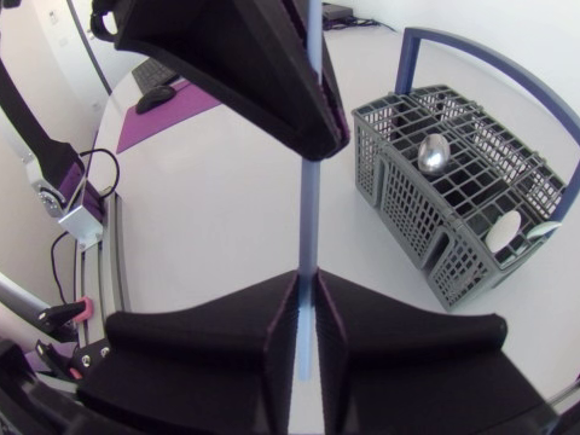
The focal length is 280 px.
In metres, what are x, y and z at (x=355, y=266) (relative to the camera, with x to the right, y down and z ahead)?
(0.073, 0.056, 0.300)

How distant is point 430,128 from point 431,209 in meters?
0.087

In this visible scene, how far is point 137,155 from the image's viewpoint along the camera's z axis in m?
0.516

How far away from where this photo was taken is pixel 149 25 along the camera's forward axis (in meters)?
0.062

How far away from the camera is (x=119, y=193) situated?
45.5cm

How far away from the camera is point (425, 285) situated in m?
0.269

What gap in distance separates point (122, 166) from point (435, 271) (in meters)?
0.593

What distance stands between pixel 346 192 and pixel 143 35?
0.323 meters

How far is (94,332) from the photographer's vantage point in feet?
0.851

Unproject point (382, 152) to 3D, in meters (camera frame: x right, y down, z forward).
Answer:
(0.090, -0.063, 0.253)

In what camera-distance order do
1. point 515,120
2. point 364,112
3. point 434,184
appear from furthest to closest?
1. point 515,120
2. point 364,112
3. point 434,184

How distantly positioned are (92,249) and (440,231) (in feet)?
1.459

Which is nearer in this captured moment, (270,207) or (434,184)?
(434,184)

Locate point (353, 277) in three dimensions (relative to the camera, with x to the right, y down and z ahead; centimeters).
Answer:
(6.9, 6.7, 29.3)

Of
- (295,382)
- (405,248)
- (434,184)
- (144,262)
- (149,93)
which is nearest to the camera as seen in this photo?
(434,184)

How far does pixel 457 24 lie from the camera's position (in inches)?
19.67

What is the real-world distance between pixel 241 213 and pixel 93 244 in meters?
0.239

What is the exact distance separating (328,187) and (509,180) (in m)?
0.234

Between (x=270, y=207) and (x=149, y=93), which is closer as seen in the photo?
(x=270, y=207)

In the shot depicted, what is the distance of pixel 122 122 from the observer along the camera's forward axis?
2.103 ft

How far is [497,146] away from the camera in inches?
8.16

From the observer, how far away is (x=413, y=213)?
0.796ft
